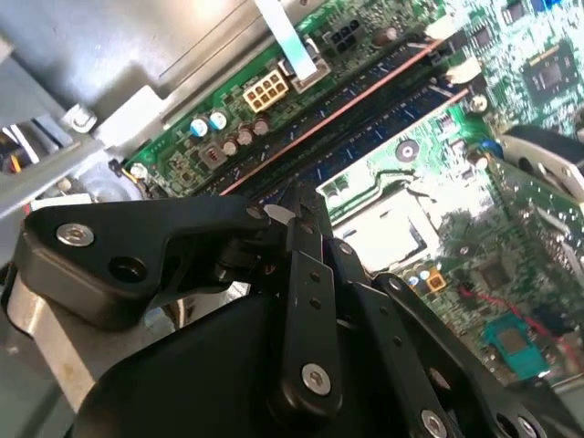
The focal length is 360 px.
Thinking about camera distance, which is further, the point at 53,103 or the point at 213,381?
the point at 53,103

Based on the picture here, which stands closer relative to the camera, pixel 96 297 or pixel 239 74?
pixel 96 297

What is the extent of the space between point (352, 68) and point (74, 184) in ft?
0.52

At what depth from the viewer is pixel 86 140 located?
6.91 inches

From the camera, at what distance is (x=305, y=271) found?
3.58 inches

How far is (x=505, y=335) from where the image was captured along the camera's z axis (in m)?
0.24

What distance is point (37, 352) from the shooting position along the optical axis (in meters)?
0.07

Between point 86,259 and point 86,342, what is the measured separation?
0.048ft

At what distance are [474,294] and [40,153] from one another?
0.26 meters

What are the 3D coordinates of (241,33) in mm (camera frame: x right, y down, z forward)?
(-24, -88, 171)

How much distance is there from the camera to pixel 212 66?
0.577 ft

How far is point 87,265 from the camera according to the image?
2.51 inches

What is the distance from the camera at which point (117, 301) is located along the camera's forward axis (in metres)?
0.06

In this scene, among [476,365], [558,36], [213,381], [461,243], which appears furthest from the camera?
[461,243]

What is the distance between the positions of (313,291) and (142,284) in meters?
0.04

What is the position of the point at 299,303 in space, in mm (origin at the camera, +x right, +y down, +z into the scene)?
(2, 19, 79)

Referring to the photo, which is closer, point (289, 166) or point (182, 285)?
point (182, 285)

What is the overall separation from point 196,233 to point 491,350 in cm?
23.3

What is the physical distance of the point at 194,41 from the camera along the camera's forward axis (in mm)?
175

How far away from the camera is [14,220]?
0.17 meters

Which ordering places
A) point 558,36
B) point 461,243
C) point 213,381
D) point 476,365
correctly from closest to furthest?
point 213,381 < point 476,365 < point 558,36 < point 461,243

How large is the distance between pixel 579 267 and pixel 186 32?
0.21 m

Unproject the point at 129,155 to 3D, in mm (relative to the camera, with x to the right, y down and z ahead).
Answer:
(-86, -33, 191)
